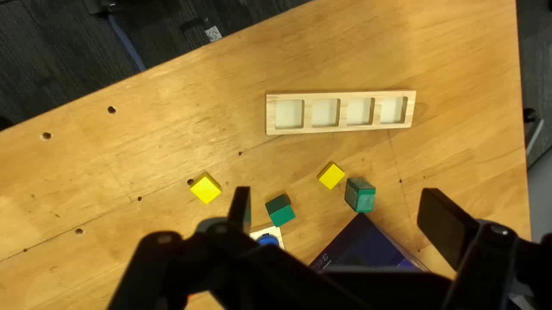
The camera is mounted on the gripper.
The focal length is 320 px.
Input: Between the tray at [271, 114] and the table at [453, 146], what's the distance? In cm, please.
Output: Looks like 30.1 cm.
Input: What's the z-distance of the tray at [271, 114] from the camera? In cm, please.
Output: Estimated at 40.7 cm.
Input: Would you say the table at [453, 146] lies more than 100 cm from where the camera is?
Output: no
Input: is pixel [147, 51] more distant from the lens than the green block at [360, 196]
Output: yes
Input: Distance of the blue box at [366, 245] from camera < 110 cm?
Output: yes
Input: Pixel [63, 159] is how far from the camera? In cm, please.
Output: Around 38.3 cm.
